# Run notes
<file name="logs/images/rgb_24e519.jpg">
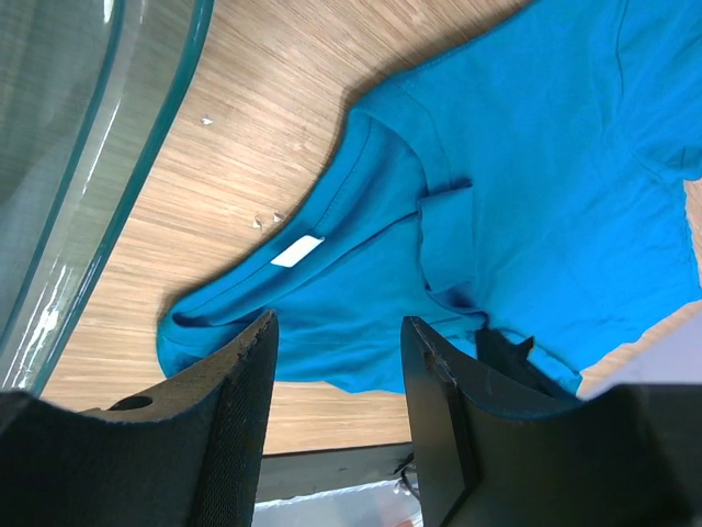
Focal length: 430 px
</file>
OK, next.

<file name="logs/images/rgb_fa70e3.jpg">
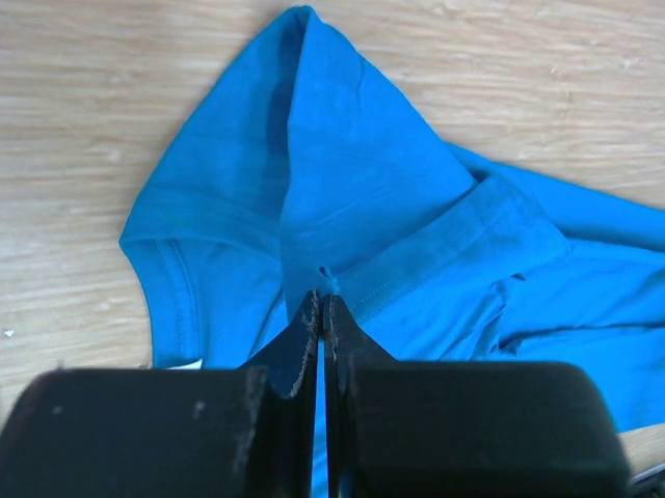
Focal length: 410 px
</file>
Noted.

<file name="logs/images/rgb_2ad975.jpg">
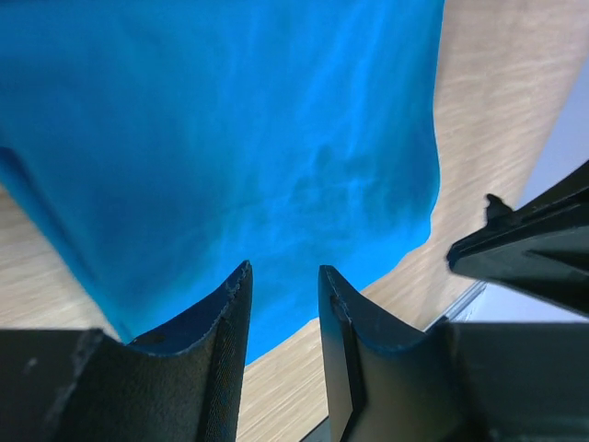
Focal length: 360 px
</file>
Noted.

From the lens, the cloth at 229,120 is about 0.160 m away.
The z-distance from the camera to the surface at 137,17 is 0.120 m.
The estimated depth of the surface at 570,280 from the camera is 0.188 m.
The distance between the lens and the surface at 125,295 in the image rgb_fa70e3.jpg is 0.203 m.
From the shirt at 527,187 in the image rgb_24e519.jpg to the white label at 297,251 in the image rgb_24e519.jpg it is 0.158 m.
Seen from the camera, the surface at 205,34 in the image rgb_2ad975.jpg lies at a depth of 0.136 m.
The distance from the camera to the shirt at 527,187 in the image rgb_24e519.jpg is 0.282 m.
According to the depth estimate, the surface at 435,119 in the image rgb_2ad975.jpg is 0.296 m from the camera.
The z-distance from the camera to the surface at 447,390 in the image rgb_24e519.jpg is 0.082 m.
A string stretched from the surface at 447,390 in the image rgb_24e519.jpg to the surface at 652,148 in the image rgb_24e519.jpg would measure 0.315 m.
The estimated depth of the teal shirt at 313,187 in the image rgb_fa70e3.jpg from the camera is 0.219 m.
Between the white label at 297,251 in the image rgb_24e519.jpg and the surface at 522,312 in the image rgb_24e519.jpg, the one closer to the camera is the white label at 297,251 in the image rgb_24e519.jpg.
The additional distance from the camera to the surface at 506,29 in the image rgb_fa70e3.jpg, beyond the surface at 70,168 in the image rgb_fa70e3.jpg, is 0.061 m.
